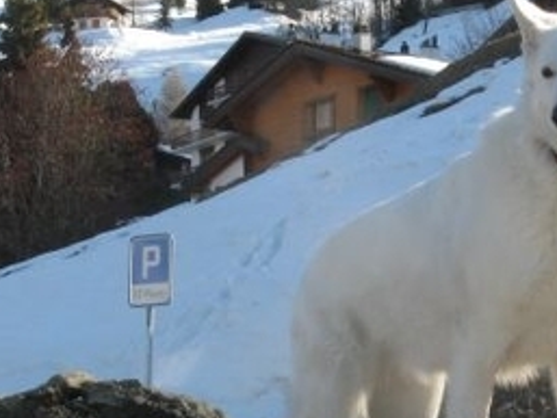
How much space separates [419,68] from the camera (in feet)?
166

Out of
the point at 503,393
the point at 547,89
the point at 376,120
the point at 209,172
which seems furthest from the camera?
the point at 209,172

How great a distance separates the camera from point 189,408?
9.74 metres

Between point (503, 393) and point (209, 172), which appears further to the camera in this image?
point (209, 172)

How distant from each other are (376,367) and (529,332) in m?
1.04

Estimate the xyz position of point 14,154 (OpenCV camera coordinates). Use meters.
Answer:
(-8.37, -1.72, 48.66)

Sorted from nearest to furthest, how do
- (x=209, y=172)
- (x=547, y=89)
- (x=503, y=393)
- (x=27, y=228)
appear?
(x=547, y=89), (x=503, y=393), (x=27, y=228), (x=209, y=172)

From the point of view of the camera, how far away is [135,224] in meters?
37.1

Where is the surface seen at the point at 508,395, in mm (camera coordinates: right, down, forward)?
(1579, 1283, 10298)

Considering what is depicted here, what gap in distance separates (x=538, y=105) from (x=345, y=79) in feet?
146

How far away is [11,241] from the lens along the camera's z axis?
4660 cm

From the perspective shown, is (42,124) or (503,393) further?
(42,124)

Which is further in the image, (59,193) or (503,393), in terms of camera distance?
(59,193)

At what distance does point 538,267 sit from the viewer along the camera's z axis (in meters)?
6.37

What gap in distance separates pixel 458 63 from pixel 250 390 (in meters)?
20.8

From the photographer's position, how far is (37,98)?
164 feet

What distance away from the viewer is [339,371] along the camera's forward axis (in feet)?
23.9

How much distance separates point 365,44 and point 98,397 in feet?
180

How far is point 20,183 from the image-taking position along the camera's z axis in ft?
157

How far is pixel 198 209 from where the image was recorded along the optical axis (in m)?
32.9

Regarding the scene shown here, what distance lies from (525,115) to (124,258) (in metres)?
25.2

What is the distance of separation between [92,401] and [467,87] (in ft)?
90.5

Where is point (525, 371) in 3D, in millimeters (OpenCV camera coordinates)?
(1118, 737, 6773)
